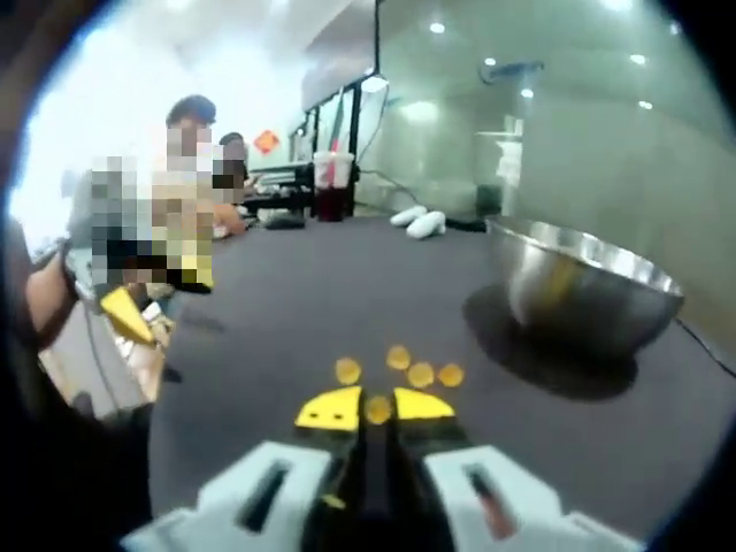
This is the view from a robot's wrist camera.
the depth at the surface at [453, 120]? Approx. 699 millimeters
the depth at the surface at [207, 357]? Approx. 133 millimeters
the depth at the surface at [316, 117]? Approx. 1077 millimeters
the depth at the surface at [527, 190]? Approx. 546 millimeters
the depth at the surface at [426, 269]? Approx. 323 millimeters
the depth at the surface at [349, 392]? Approx. 100 millimeters
